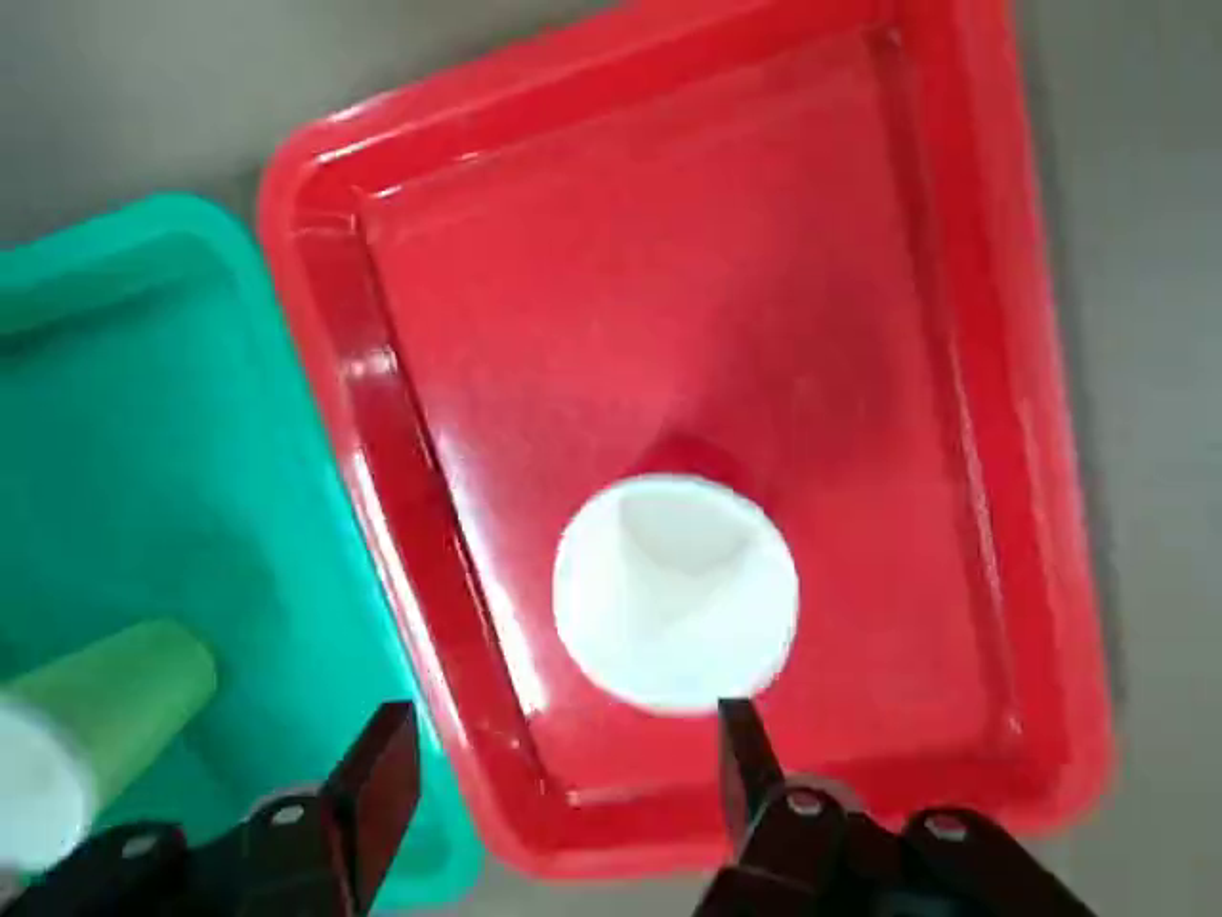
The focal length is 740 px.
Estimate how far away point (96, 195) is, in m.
0.320
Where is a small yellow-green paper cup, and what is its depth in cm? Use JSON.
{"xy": [142, 707], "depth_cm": 31.9}
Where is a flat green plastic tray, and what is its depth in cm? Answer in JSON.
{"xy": [117, 480], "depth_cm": 35.7}
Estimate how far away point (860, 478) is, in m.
0.300
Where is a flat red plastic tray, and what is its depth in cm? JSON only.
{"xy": [671, 249], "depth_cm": 28.8}
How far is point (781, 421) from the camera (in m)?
0.299
